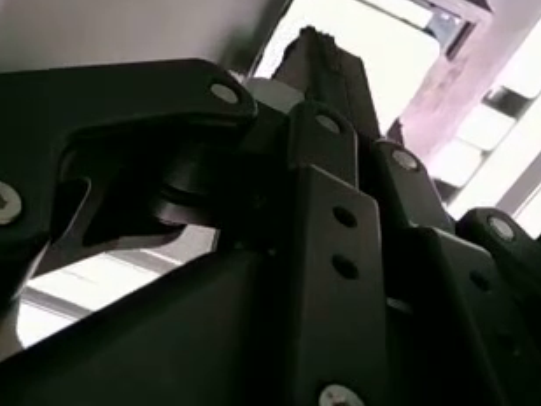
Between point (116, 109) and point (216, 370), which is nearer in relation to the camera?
point (216, 370)

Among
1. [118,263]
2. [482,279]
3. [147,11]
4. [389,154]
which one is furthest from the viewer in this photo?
[118,263]

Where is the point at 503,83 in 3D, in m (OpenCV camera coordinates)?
(0.073, -0.038, 0.215)

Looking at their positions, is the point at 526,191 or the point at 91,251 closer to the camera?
the point at 91,251

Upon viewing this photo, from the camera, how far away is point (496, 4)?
0.625ft

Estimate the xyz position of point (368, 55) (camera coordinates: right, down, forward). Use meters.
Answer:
(0.027, -0.040, 0.186)

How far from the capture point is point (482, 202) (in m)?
0.244

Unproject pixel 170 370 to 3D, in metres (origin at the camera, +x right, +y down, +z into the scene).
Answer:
(-0.010, 0.017, 0.073)

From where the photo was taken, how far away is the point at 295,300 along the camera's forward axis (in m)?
0.079

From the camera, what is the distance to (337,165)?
0.369ft

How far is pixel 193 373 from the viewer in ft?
0.241

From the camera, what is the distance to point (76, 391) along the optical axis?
2.59 inches

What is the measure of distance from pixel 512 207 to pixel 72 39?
0.519 ft

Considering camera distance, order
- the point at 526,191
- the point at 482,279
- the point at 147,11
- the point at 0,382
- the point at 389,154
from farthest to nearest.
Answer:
the point at 526,191 > the point at 147,11 > the point at 389,154 > the point at 482,279 > the point at 0,382

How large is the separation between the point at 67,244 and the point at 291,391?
0.049 metres

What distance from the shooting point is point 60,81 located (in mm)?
99

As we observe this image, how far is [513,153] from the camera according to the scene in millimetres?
232

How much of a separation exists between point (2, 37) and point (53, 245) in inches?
5.09

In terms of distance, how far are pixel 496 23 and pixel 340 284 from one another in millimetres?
138

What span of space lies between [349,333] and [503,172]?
0.575ft

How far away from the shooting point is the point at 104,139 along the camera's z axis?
0.097m

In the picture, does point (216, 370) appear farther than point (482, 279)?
No

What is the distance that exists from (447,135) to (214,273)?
0.150 m
